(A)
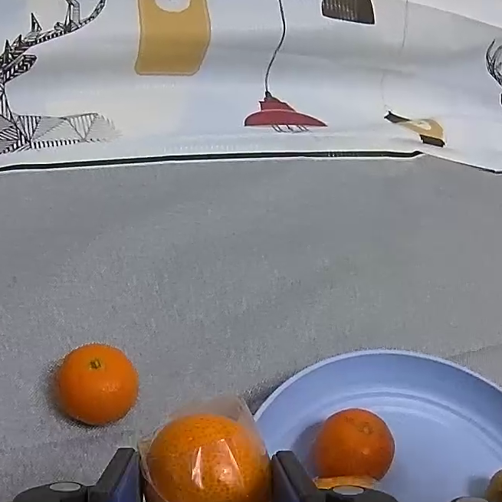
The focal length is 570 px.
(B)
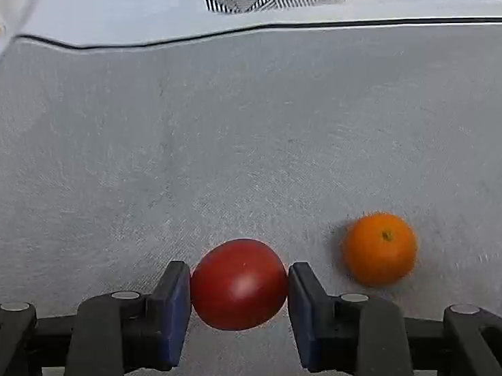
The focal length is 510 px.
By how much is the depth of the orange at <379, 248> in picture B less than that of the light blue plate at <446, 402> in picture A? 5.2 cm
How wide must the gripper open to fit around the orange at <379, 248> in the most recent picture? 4.1 cm
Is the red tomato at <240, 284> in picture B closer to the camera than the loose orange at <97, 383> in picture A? Yes
